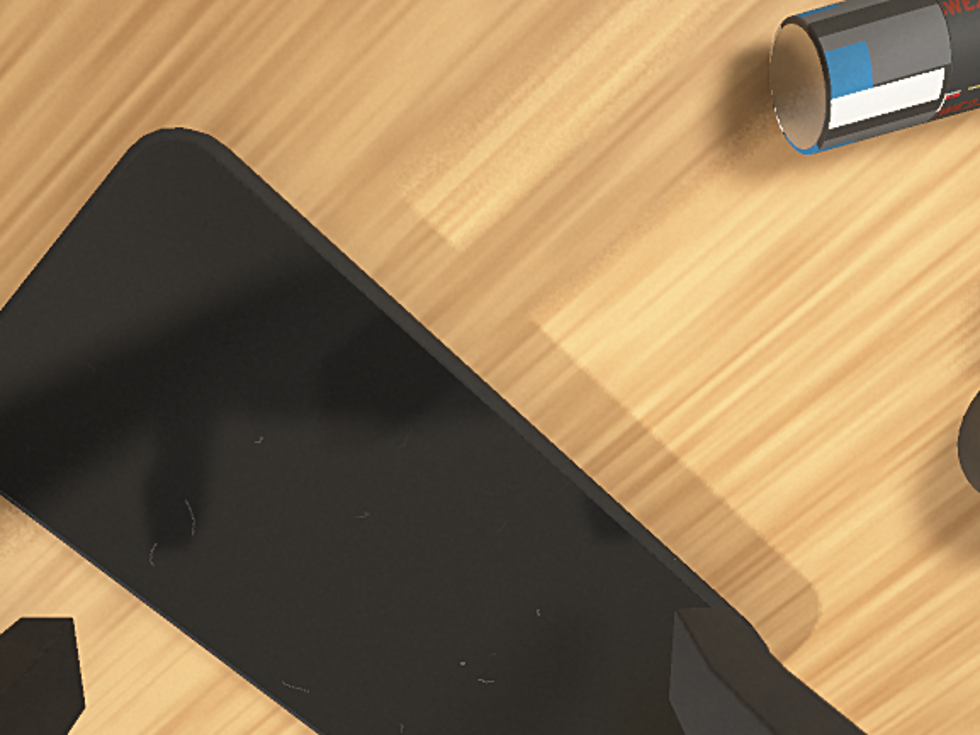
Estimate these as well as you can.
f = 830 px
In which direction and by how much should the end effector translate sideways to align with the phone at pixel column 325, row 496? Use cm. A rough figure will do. Left: 1 centimetre.
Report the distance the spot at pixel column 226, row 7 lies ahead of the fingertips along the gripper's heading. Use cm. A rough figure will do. Roughly 3 centimetres.
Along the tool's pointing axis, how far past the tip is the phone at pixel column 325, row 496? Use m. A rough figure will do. Roughly 0.03 metres.
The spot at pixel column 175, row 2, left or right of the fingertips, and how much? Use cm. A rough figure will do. Left: 3 centimetres.
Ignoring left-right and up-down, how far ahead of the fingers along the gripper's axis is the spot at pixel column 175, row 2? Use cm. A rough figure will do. Roughly 3 centimetres.
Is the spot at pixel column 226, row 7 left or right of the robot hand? Left.
